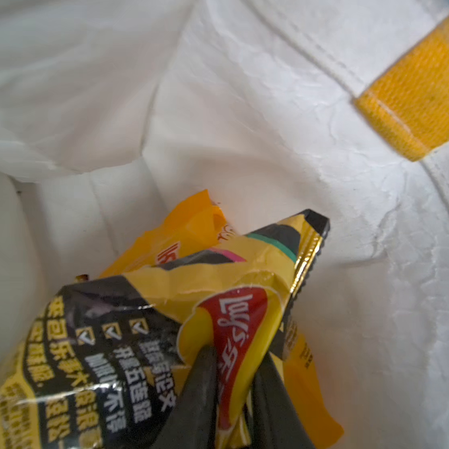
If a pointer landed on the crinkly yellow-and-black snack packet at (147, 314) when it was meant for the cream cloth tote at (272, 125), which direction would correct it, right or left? Right.
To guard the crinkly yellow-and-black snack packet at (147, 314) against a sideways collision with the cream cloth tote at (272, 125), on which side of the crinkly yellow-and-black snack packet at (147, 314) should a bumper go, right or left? Right.
